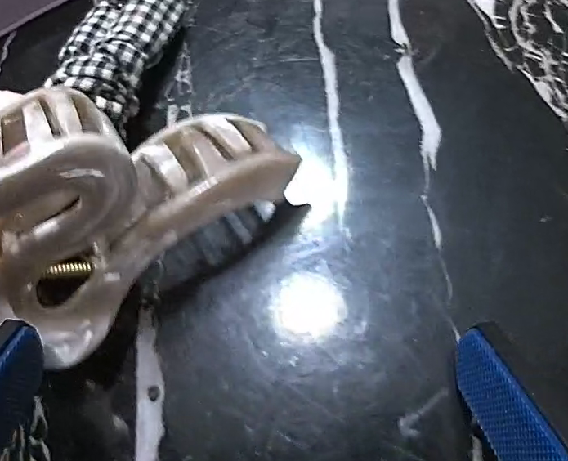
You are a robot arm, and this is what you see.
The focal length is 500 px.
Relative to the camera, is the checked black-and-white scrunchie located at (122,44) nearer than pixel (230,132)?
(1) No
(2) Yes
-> 1
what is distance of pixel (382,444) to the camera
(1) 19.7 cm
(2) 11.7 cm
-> 2
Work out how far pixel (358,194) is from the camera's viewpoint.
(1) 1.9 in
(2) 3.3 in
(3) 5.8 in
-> 3
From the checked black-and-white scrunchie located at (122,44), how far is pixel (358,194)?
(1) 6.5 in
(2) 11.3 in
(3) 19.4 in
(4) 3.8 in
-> 4
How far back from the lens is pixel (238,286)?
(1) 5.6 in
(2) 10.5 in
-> 1
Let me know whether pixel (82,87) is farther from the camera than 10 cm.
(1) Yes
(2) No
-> 1
